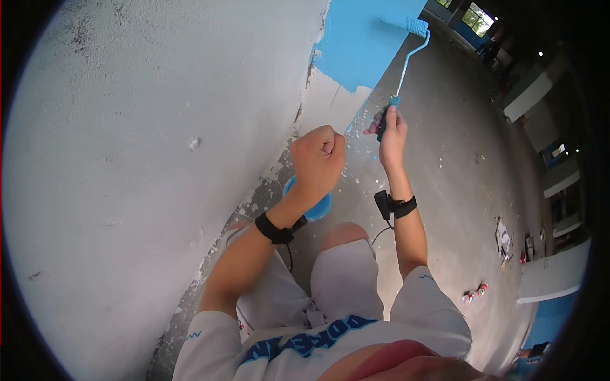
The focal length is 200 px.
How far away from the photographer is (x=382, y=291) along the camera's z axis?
0.75 metres

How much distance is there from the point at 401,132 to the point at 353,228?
220 mm

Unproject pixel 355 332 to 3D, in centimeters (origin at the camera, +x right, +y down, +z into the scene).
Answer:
(8.6, 23.3, 23.5)

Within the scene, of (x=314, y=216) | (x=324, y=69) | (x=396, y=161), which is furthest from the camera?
(x=314, y=216)

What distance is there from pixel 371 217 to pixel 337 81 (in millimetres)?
601

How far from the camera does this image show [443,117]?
1.28 meters

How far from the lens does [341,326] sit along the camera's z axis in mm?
264

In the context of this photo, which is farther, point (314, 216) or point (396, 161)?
point (314, 216)

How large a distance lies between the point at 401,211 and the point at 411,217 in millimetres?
28

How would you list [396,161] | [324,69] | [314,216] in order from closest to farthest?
[396,161]
[324,69]
[314,216]

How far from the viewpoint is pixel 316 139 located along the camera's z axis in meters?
0.26

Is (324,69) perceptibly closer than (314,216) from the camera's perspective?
Yes

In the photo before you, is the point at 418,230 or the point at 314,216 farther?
the point at 314,216

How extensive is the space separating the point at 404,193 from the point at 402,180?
3.0 centimetres

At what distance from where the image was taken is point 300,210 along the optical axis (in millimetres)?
299

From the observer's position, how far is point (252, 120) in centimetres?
43.0

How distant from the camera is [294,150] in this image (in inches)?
10.71

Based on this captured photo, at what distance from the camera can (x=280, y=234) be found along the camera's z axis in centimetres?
29.4

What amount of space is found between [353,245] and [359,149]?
0.72 meters

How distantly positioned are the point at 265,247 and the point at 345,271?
15.1 centimetres

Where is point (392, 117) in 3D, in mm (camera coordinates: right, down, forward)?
(185, -136, 346)

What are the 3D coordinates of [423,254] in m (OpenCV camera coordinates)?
(0.279, 0.158, 0.360)

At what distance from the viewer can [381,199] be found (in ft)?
1.41
